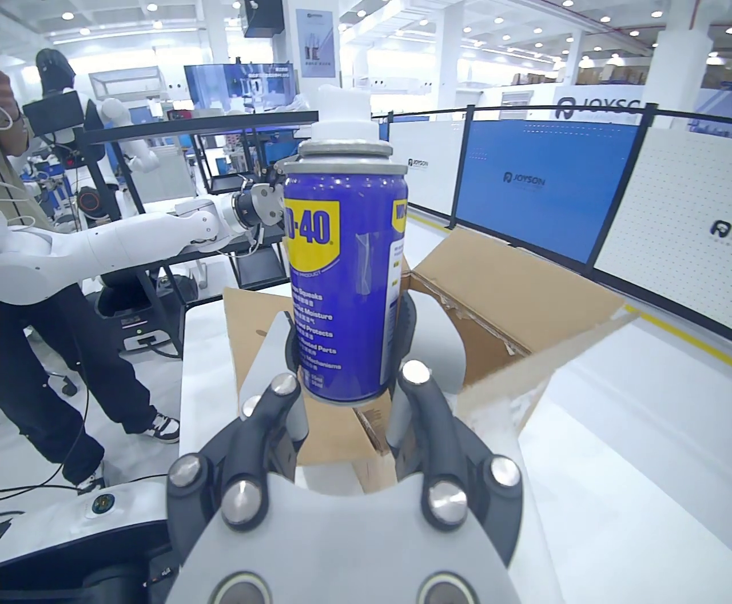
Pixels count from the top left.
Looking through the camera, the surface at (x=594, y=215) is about 1.721 metres away.
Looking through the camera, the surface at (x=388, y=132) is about 3.287 metres away.
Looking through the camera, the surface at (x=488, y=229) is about 2.484 metres away.
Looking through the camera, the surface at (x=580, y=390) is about 1.231 metres away.
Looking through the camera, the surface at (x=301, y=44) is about 2.892 metres away.
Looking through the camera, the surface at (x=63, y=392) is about 1.303 metres away.
